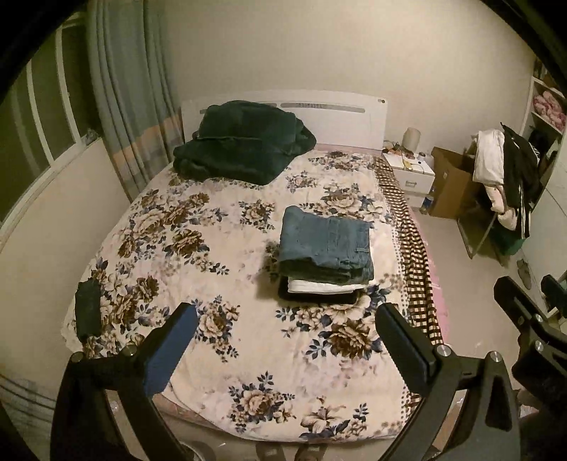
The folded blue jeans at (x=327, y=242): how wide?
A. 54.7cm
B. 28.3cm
B.
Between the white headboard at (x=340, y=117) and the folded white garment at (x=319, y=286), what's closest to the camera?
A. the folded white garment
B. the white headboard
A.
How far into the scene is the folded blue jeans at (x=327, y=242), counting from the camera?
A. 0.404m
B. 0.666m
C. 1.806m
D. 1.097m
B.
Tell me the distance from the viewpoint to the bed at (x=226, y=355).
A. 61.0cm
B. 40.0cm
A.
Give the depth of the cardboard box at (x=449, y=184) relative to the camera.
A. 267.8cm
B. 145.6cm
B.
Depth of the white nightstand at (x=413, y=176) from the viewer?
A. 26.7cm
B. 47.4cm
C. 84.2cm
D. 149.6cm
D.
